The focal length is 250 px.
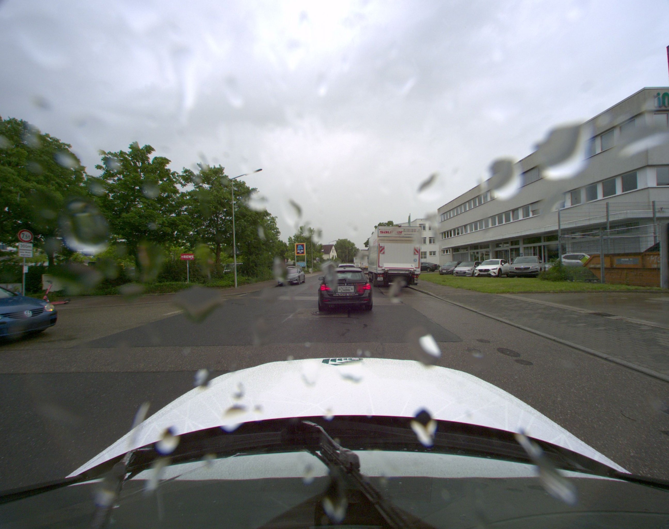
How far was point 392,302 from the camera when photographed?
32.7ft

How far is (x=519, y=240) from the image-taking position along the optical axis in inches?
1218

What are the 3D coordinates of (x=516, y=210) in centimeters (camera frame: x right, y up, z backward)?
(2145, 624, -3031)

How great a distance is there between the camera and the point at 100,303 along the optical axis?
41.8ft

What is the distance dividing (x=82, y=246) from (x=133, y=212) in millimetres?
9302

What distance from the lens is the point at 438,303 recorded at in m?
9.67

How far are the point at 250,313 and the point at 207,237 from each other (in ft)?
51.8

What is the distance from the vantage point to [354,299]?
742cm

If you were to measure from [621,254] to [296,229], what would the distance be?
2268 inches

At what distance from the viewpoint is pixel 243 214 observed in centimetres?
2104

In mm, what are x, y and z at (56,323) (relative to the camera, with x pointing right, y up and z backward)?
(-7050, -1493, -6246)

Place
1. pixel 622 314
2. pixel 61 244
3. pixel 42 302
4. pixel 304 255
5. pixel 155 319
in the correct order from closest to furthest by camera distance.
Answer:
pixel 42 302 → pixel 622 314 → pixel 155 319 → pixel 61 244 → pixel 304 255

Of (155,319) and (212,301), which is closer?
(155,319)

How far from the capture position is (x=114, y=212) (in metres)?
16.5

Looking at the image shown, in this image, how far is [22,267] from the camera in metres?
15.8

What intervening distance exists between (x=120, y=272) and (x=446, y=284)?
73.0 feet

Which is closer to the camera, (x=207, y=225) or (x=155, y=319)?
(x=155, y=319)

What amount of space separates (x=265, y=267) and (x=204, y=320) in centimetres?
1969

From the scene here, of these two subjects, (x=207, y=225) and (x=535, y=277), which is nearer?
(x=535, y=277)

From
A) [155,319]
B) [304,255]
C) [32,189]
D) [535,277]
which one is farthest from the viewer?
[304,255]

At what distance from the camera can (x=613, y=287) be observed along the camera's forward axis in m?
9.63

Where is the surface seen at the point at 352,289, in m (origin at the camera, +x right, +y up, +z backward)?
(0.41, -0.77, -7.51)

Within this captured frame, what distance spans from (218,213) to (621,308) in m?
22.3
